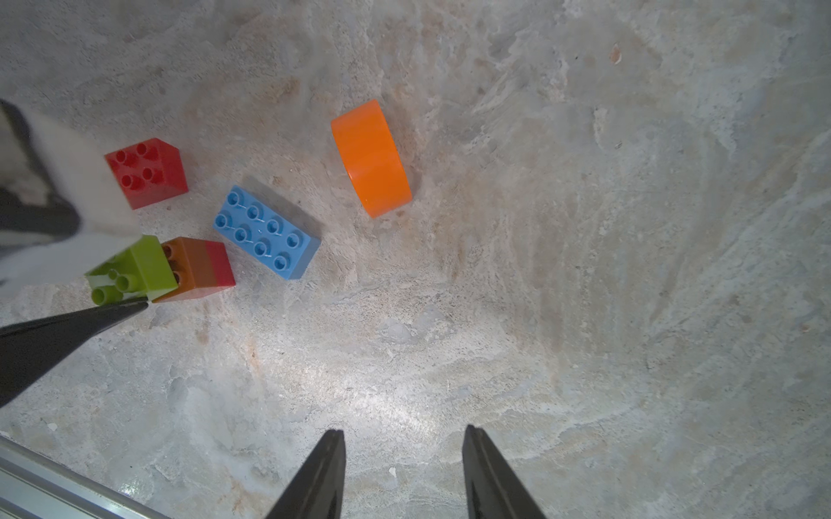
> From the end effector's own viewpoint, up or down to point at the blue brick seen at (246, 222)?
up
> Camera frame question: should the TCP go up or down to point at the lime green brick seen at (134, 274)?
up
> Tell me if the tool tip is pointed at the orange half-round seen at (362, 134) with no more than 0.05 metres of miss.
no
